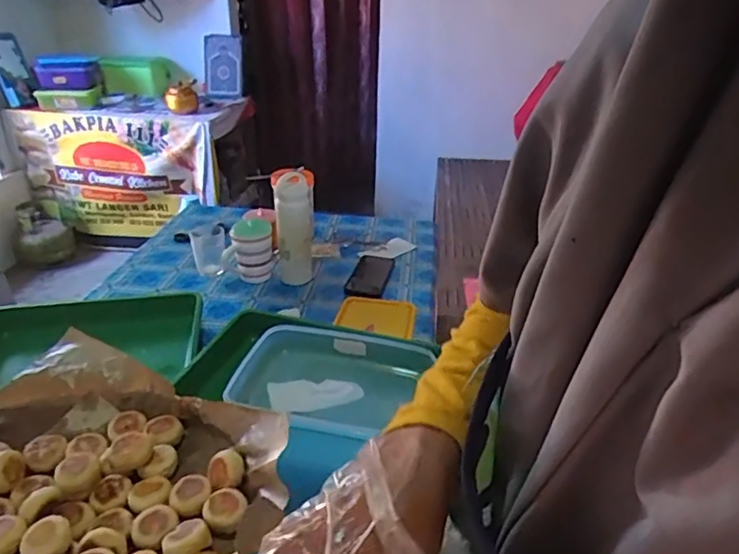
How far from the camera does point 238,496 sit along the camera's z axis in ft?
1.701

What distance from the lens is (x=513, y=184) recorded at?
0.292m

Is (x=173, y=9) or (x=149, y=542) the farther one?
(x=173, y=9)

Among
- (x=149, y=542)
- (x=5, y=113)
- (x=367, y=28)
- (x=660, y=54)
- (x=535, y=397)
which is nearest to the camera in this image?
(x=660, y=54)

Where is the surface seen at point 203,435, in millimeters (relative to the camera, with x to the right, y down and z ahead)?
(-179, 171, 598)

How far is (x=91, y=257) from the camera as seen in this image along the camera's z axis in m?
2.475

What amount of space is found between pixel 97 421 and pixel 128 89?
231.2 cm

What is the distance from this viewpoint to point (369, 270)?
116.8 centimetres

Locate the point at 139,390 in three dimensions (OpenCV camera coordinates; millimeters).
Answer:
(-262, 129, 631)

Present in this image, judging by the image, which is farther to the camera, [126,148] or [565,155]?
[126,148]

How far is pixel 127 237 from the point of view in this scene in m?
2.558

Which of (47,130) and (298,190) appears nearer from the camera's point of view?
(298,190)

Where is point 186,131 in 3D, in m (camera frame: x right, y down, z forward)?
(-0.764, -0.607, 2.317)

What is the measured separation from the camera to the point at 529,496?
213mm

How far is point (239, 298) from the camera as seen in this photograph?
1058mm

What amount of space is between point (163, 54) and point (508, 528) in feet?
9.091

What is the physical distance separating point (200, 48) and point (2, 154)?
97.2cm

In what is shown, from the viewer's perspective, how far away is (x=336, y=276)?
114.0 centimetres

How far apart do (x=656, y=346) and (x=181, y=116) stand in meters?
2.437

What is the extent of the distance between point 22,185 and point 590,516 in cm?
266.5

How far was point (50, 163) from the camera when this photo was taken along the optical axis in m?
2.468

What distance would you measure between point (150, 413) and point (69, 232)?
221.9 cm

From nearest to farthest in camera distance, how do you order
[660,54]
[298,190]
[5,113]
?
[660,54], [298,190], [5,113]
